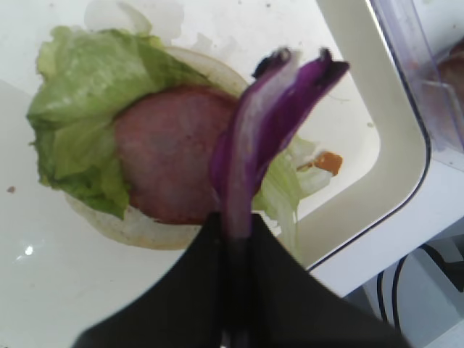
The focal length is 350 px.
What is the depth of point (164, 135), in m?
0.137
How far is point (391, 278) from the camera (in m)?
0.370
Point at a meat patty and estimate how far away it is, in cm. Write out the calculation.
Position in the image: (167, 134)
Opposite edges: (156, 219), (180, 86)
Apparent size = √((180 - 156)² + (219 - 86)²) = 135 px
True size ≈ 5.7 cm
Depth = focal length · true size / apparent size = 350 · 5.7 / 135 = 14.8 cm
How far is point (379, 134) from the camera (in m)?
0.190
